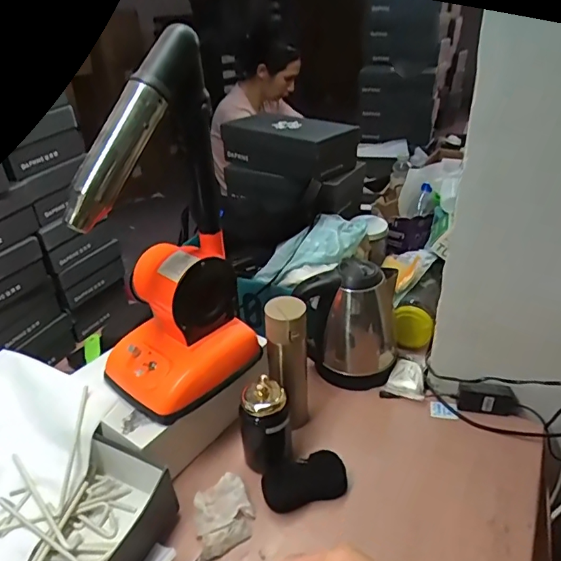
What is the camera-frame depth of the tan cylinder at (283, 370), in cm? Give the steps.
Edges: (290, 296), (293, 429)
True size parallel to the image plane: about 21.9 cm
Size in pixels = sqrt((293 - 290)^2 + (429 - 296)^2) = 133 px
Focal length: about 490 px
Distance = focal length * true size / size in pixels = 490 * 21.9 / 133 = 80.7 cm
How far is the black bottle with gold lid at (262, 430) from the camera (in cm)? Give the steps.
Edges: (261, 374), (272, 465)
True size parallel to the image plane: about 14.1 cm
Size in pixels = sqrt((272 - 261)^2 + (465 - 374)^2) = 92 px
Distance = focal length * true size / size in pixels = 490 * 14.1 / 92 = 75.1 cm
